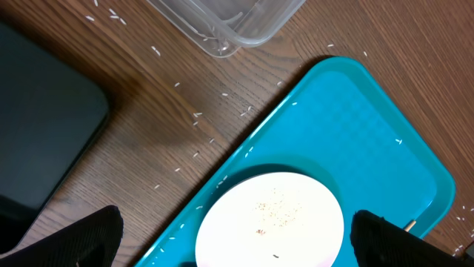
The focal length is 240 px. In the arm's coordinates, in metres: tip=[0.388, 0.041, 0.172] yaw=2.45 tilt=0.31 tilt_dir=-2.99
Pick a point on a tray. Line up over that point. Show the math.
Tray: pixel (336, 136)
Going straight down, the gripper lands at: (202, 129)
Error right in the picture ≈ 0.164 m
Error up in the picture ≈ -0.013 m
Picture right, in the arm's axes = (cos(yaw), sin(yaw)) = (cos(2.45), sin(2.45)) = (-0.770, 0.638)
Picture up, in the arm's axes = (-sin(yaw), cos(yaw)) = (-0.638, -0.770)
Move = error right * picture right + error up * picture up = 0.164 * (-0.770, 0.638) + (-0.013) * (-0.638, -0.770) = (-0.118, 0.115) m
Target = tip + move = (0.388, 0.041) + (-0.118, 0.115) = (0.270, 0.156) m
Distance to move = sqrt((-0.118)^2 + 0.115^2) = 0.165 m
Lined up before moving (within 0.02 m)? 0.165 >= 0.02, so no
